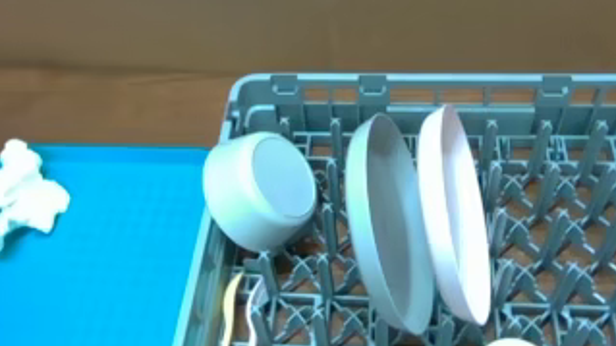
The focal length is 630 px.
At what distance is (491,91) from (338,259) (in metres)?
0.241

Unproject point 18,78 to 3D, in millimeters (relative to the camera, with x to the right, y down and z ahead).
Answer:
(-406, -133, 872)

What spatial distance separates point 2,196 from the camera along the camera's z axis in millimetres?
687

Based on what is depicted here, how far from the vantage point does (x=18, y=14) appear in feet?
2.669

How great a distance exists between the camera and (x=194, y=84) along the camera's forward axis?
2.721 ft

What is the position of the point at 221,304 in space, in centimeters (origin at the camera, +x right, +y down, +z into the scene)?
(-8.0, 12.0, 57.8)

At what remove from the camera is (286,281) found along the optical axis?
626 mm

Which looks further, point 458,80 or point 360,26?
point 360,26

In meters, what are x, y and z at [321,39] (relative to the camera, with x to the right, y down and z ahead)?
(0.017, -0.165, 0.770)

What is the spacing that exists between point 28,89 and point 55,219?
24.3 centimetres

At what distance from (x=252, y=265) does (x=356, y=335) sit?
0.120 metres

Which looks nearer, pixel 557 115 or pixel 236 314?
pixel 236 314

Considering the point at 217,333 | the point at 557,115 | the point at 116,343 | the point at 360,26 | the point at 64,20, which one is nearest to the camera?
the point at 217,333

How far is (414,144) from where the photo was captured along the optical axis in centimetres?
70.1

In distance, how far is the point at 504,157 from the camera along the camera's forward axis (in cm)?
68.5

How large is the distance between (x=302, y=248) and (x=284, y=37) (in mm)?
277

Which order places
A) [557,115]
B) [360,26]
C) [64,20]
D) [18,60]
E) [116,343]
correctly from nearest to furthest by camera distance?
[116,343] → [557,115] → [360,26] → [64,20] → [18,60]

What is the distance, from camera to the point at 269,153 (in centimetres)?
58.6

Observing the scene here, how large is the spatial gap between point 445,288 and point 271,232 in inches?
6.96

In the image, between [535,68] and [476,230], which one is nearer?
[476,230]

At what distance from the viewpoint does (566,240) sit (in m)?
0.623

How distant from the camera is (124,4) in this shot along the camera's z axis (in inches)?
30.39

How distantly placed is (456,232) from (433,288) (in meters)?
0.074
